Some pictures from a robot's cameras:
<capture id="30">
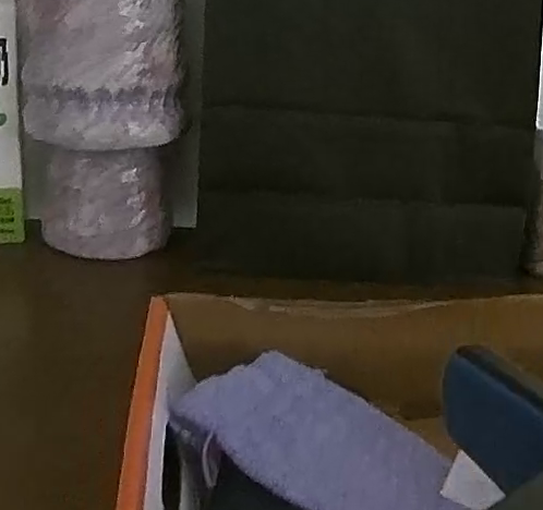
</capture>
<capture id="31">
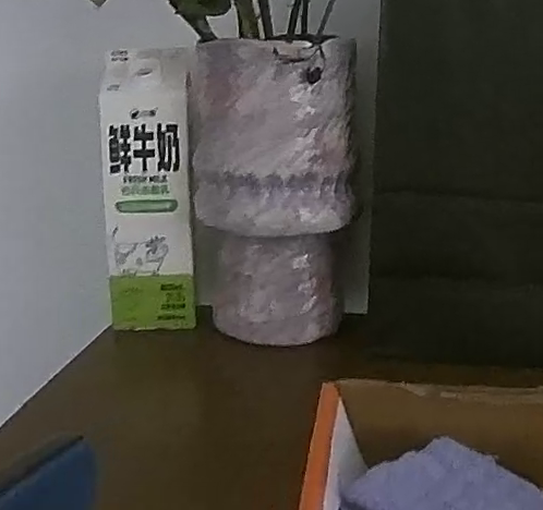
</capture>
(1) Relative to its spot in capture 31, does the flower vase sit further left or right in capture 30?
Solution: Left.
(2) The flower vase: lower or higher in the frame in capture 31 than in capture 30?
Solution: Lower.
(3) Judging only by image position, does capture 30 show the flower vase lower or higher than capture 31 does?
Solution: Higher.
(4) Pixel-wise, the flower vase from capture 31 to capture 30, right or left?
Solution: Left.
